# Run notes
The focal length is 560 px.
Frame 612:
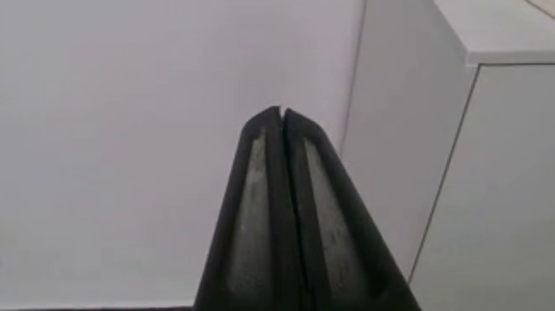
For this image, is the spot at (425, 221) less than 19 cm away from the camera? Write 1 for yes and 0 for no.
0

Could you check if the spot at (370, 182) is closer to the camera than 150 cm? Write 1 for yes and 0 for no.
1

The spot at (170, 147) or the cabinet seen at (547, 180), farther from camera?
The spot at (170, 147) is the more distant one.

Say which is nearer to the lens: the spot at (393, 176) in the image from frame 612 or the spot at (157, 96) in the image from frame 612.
the spot at (393, 176) in the image from frame 612

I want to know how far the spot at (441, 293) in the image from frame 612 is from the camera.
Somewhere near 52 cm.

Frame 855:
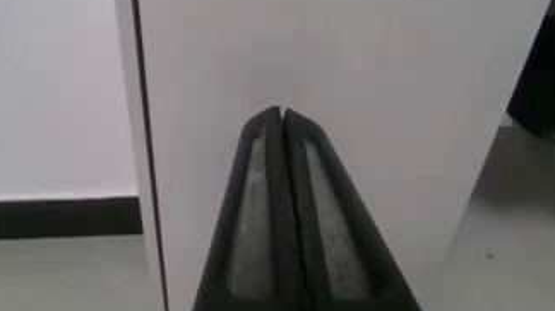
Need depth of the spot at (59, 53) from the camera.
Roughly 58 cm from the viewpoint.

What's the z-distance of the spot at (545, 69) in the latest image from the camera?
Maybe 50 cm.

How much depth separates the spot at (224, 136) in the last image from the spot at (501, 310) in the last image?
23 cm, approximately.

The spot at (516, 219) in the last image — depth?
Its depth is about 66 cm.

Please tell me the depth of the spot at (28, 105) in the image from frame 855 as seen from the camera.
Approximately 62 cm.

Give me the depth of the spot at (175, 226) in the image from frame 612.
I'd say 83 cm.

